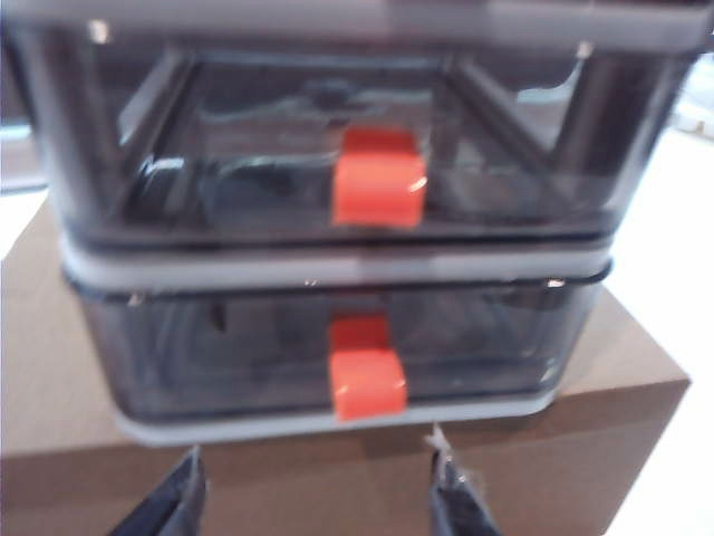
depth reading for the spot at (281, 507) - 17.6cm
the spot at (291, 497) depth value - 17.4cm
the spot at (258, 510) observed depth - 17.5cm
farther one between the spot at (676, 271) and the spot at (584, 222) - the spot at (676, 271)
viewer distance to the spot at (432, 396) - 15.4cm
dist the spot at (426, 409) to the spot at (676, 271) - 32.7cm
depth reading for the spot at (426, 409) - 15.5cm
